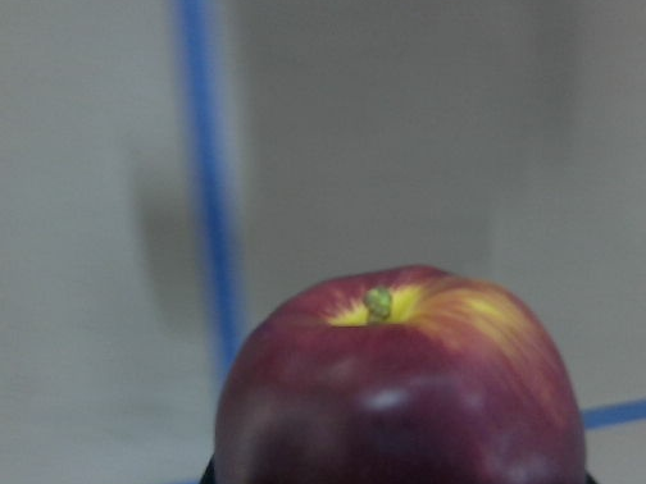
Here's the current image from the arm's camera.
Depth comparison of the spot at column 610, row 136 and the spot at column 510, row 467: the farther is the spot at column 610, row 136.
